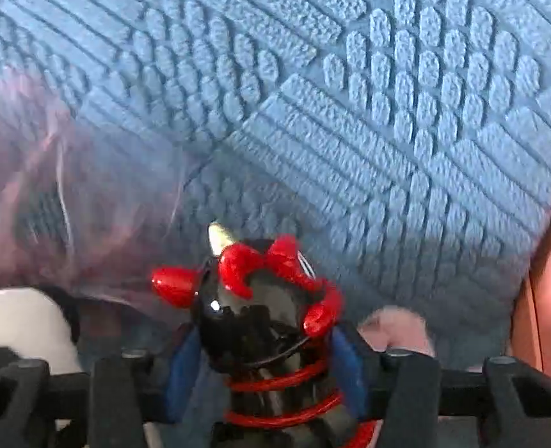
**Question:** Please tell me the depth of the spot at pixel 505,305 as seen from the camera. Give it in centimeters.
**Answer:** 19.5 cm

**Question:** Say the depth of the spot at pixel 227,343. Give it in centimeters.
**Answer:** 11.7 cm

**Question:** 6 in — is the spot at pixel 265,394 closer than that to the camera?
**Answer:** yes

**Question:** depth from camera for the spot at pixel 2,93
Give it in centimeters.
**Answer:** 20.0 cm

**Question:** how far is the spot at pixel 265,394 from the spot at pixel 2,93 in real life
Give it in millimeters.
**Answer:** 191 mm

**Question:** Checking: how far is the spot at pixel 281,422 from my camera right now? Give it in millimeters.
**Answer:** 114 mm

